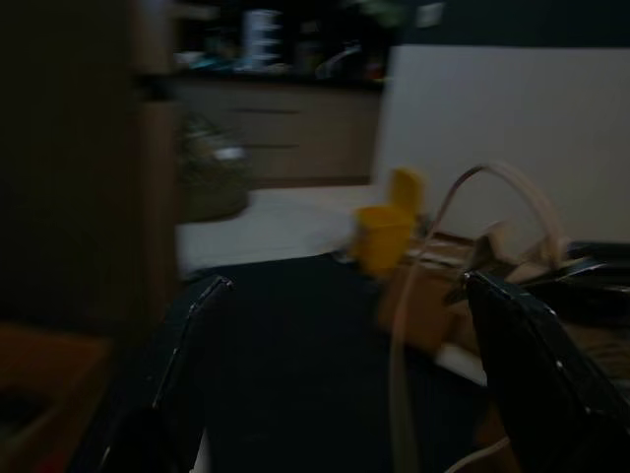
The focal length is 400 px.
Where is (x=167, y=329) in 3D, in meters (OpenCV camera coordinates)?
(-0.031, 0.020, 0.081)

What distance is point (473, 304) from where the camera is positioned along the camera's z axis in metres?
0.106

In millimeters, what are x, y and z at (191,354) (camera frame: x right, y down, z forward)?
(-25, 24, 77)

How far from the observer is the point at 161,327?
3.30 inches

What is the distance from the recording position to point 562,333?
3.06 inches

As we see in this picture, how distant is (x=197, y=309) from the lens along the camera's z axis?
0.277 ft

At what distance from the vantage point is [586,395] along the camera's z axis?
66 mm

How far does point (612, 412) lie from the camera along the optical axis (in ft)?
0.208

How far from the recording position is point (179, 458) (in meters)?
0.070

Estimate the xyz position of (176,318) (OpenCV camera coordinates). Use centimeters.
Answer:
(-3.1, 1.9, 8.4)

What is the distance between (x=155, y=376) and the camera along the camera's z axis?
0.069 meters

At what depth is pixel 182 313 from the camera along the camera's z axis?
8.5cm
